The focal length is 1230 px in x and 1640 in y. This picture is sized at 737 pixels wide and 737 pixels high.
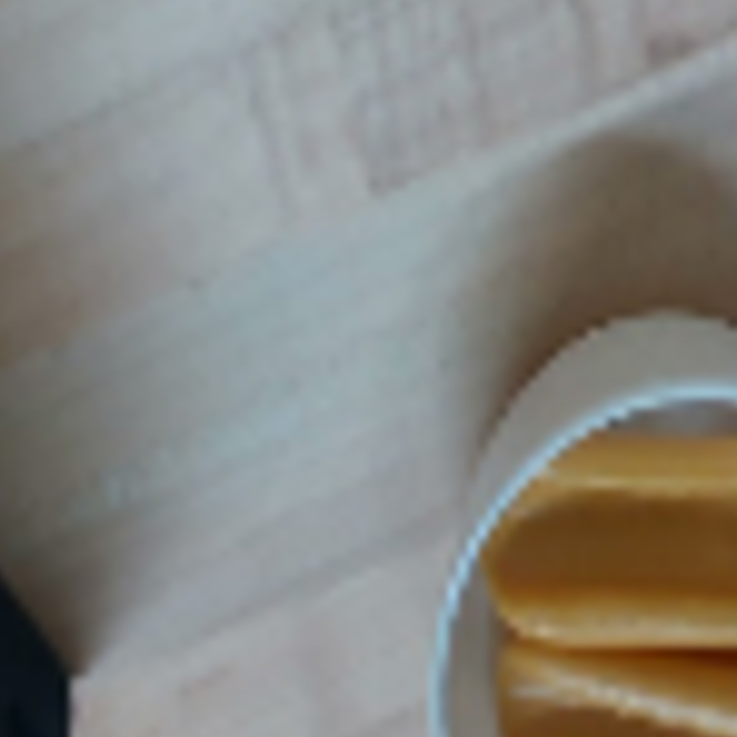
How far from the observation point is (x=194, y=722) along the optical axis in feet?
1.044

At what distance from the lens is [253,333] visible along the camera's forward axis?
28.0cm

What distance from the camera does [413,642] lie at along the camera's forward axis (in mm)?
308

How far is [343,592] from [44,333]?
0.276 feet

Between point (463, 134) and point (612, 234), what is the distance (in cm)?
3.8

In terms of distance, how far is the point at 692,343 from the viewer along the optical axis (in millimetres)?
260

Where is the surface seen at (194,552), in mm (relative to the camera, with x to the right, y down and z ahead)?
(-42, 33, 301)

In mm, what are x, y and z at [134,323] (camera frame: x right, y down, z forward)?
(-52, -8, 280)

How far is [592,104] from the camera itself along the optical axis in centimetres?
26.2

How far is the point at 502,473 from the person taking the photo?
0.837ft

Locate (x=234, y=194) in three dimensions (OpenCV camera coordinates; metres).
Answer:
(-0.029, -0.029, 0.269)

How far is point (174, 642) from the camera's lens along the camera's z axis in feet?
1.017

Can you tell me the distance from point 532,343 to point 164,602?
0.335ft

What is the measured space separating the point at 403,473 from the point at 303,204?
55 mm

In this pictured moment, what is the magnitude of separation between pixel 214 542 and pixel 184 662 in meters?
0.028

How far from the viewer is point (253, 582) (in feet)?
0.995

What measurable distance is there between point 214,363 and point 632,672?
0.107 meters

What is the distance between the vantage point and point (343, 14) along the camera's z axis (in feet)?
0.836
